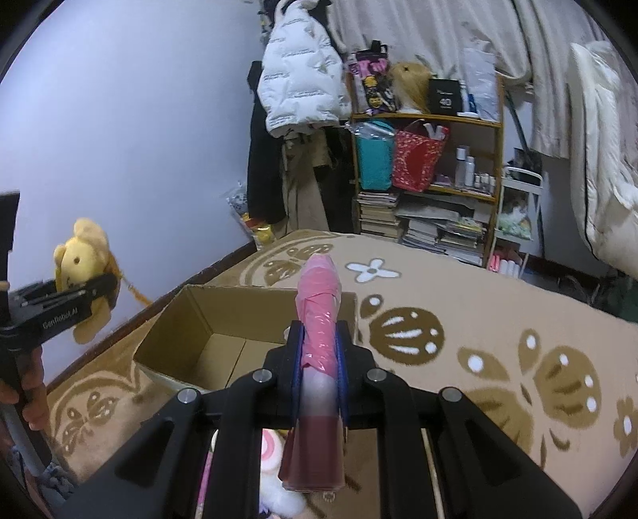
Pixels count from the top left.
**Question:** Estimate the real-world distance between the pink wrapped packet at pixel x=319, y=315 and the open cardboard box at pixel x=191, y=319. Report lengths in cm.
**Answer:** Around 29.8 cm, point to point.

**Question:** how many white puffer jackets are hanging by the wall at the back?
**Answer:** Just one.

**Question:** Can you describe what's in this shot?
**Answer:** A gripper holds a pink wrapped item over a bed with a flower-patterned cover and an open cardboard box, with hanging coats and a cluttered shelf behind.

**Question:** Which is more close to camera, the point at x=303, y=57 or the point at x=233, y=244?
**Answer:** The closer one is the point at x=303, y=57.

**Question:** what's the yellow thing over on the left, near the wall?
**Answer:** It's a yellow plush toy.

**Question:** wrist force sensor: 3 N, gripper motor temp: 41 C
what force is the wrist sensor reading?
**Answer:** The wrist force sensor reads 3 N.

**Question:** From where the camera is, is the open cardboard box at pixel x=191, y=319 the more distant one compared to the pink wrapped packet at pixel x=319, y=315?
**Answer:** Yes.

